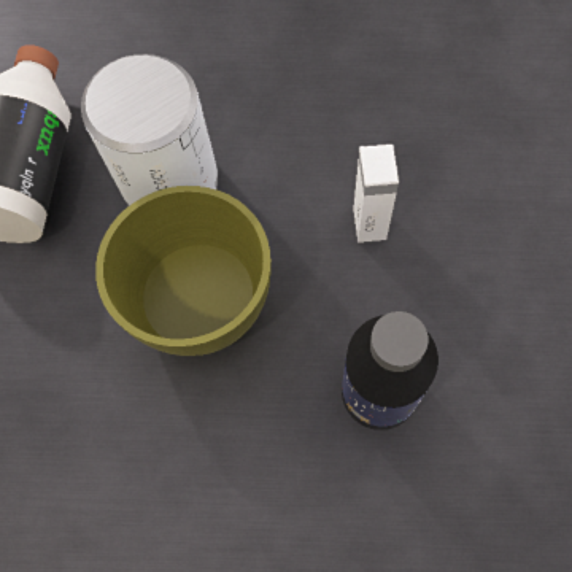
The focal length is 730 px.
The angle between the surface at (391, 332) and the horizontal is 0 deg.
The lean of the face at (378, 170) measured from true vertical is 90 deg.
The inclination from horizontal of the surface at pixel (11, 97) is 10 deg.
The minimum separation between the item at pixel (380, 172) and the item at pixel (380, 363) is 3.4 in.
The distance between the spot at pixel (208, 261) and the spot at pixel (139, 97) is 5.0 in.
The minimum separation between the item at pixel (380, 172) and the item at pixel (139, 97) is 4.2 in.
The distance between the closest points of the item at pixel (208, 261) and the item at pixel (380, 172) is 2.7 in.
